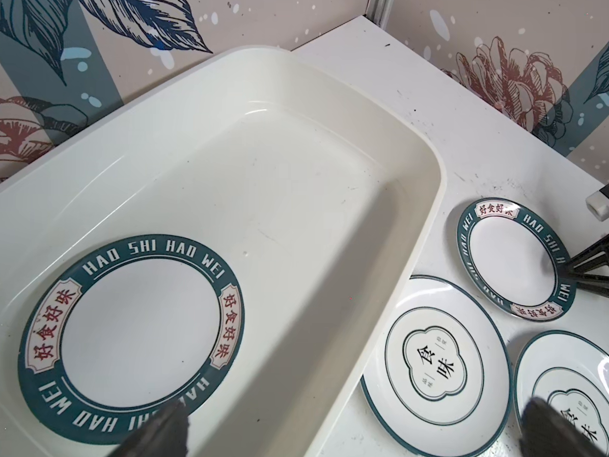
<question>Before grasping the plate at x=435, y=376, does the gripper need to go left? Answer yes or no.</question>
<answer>No</answer>
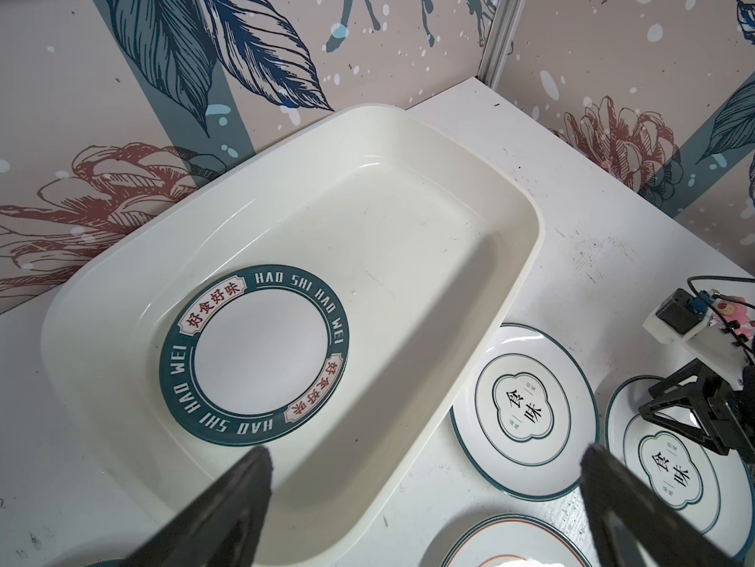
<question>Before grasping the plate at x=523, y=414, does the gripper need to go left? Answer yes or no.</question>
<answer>No</answer>
